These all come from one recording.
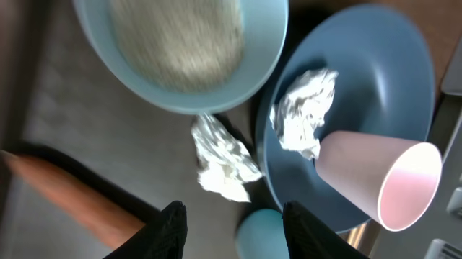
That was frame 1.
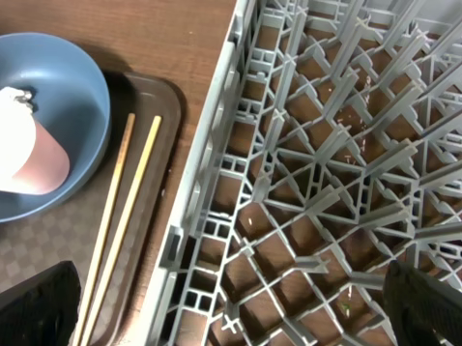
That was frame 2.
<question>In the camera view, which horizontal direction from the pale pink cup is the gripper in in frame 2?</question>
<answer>Right</answer>
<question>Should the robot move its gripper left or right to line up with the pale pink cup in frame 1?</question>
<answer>Right</answer>
